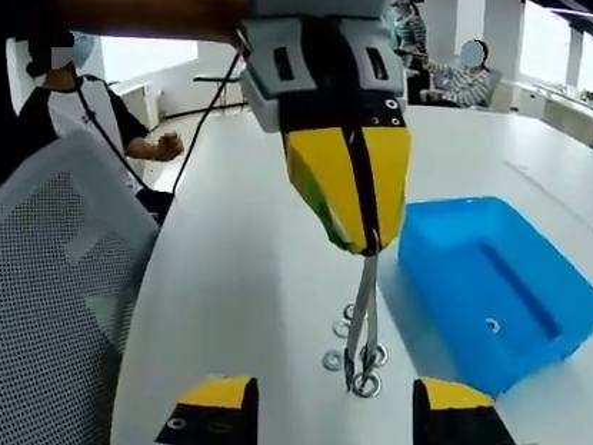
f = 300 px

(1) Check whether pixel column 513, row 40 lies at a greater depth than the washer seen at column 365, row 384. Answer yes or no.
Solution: yes
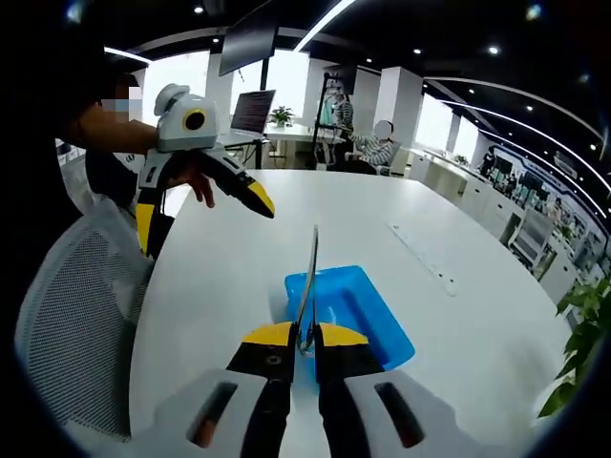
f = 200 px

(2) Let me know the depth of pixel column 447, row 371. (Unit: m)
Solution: 0.19 m
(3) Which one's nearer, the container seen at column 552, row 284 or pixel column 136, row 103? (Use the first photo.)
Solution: the container seen at column 552, row 284
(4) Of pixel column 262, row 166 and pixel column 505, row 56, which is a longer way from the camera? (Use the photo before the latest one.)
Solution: pixel column 505, row 56
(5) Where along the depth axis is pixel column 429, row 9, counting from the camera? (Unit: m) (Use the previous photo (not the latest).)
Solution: 3.27 m
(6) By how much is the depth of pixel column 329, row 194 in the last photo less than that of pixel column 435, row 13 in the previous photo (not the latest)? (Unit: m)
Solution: 2.62 m
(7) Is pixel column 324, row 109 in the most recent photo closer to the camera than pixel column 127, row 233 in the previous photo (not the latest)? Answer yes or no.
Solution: no
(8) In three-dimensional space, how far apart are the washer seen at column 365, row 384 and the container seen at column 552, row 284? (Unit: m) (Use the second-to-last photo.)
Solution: 0.18 m
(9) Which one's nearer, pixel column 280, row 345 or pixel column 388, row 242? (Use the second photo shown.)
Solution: pixel column 280, row 345
